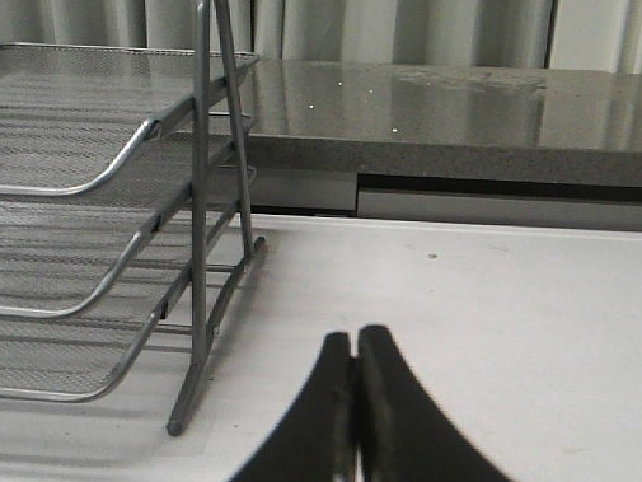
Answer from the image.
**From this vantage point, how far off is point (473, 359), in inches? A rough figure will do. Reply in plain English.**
Seen from the camera, point (473, 359) lies at a depth of 19 inches.

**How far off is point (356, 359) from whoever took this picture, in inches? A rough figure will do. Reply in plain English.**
From where the picture was taken, point (356, 359) is about 4 inches away.

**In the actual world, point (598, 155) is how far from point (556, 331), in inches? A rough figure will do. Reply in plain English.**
Going straight from point (598, 155) to point (556, 331) covers 9 inches.

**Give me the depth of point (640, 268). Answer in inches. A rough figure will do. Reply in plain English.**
The camera is separated from point (640, 268) by 24 inches.

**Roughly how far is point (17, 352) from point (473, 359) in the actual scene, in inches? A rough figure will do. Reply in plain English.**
Going straight from point (17, 352) to point (473, 359) covers 13 inches.

